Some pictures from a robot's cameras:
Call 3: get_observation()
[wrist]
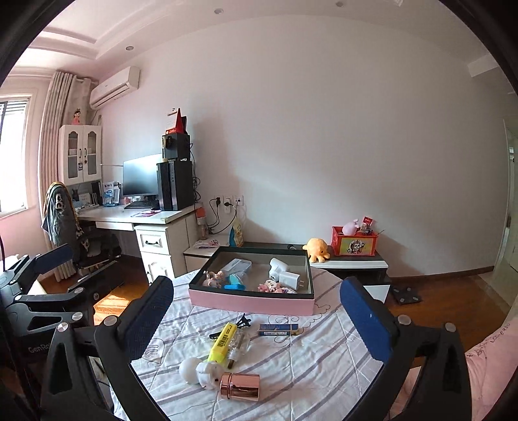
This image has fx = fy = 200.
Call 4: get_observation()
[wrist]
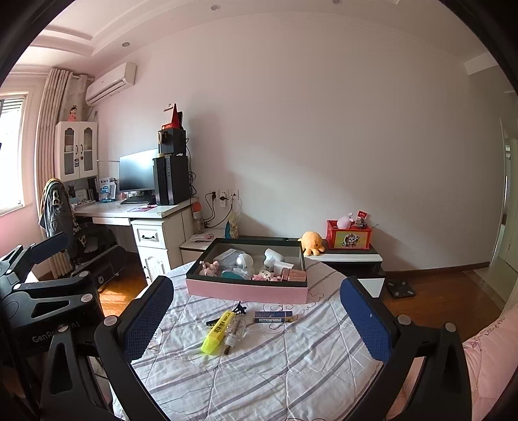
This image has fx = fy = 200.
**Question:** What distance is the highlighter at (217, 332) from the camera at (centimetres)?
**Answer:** 31.4

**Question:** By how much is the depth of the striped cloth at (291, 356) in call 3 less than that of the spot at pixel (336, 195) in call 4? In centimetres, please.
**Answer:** 121.3

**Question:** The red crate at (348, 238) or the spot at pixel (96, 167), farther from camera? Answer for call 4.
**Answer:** spot at pixel (96, 167)

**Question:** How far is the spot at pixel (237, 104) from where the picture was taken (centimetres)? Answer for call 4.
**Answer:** 143.8

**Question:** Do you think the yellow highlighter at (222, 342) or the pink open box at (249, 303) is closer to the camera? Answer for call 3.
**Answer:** yellow highlighter

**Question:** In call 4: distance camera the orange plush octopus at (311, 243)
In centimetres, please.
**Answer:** 132.7

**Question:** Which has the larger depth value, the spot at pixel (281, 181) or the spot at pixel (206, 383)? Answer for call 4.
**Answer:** spot at pixel (281, 181)

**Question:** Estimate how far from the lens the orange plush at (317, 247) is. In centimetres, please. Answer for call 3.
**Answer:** 129.8

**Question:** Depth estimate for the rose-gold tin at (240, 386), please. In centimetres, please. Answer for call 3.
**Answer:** 19.8

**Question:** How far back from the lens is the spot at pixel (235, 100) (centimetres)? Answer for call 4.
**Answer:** 143.3

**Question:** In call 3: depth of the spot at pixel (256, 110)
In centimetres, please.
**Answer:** 143.1

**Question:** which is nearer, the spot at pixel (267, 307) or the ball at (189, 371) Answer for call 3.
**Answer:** ball at (189, 371)

